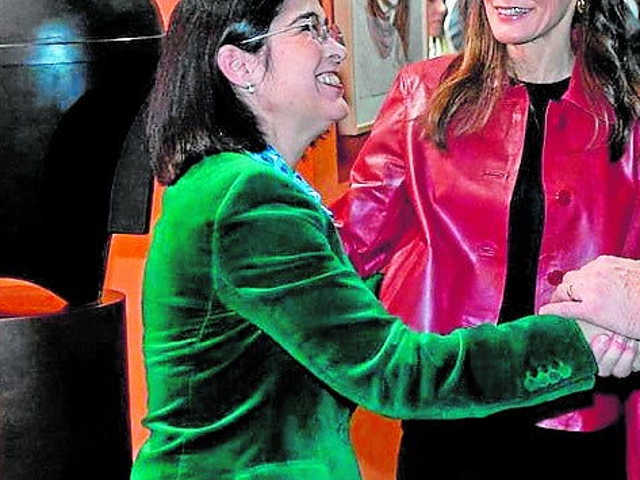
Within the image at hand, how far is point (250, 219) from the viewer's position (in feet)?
7.50

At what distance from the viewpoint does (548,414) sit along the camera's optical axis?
9.22 ft

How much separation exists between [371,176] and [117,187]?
649mm

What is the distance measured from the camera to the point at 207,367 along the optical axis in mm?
2345

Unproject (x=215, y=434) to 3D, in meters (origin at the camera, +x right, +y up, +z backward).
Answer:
(-0.13, -0.25, -2.35)

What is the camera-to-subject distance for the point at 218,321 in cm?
234

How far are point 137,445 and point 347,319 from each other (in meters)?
1.44

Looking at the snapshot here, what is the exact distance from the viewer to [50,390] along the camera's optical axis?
7.88 ft

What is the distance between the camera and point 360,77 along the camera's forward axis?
152 inches

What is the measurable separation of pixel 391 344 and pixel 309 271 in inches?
6.3

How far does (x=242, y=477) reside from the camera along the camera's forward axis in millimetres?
2342

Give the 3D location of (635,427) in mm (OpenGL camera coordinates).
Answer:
(497, -296, -2879)

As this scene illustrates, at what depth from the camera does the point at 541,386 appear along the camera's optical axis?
8.30 feet

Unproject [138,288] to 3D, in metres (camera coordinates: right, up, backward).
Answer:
(-0.36, -0.10, -3.61)

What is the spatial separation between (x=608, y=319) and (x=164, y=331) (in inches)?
26.1

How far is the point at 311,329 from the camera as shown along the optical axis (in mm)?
2303

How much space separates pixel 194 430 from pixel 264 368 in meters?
0.12
